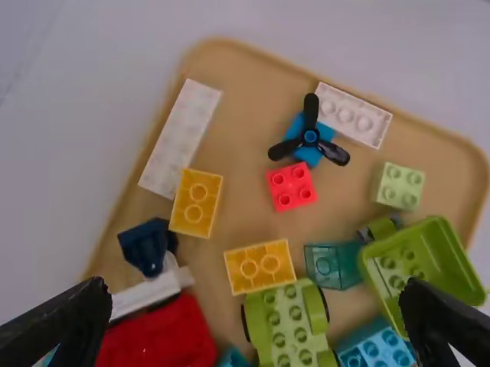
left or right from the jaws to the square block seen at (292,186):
Right
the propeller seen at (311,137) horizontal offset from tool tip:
Right by 44 mm
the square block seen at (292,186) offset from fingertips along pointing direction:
134 mm
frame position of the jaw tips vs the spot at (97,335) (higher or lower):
Higher
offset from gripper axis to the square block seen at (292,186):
Right by 30 mm, then down by 28 mm
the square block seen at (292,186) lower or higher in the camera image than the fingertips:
Higher
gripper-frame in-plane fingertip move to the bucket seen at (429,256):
Right by 130 mm, then down by 70 mm
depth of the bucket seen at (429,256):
218 mm
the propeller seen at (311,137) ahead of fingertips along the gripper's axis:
148 mm
